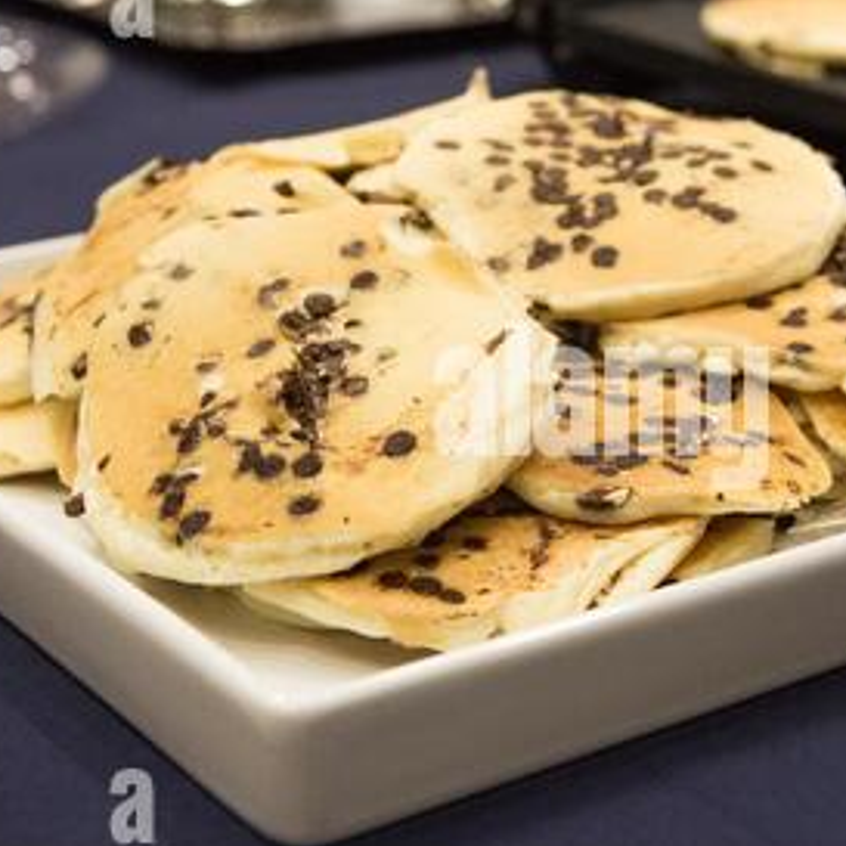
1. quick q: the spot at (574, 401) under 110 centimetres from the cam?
Yep.
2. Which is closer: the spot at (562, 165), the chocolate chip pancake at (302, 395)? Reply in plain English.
That would be the chocolate chip pancake at (302, 395).
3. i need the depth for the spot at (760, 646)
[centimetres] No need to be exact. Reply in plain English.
The camera is 71 centimetres from the spot at (760, 646).
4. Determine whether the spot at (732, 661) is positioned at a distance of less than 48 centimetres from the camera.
Nope.
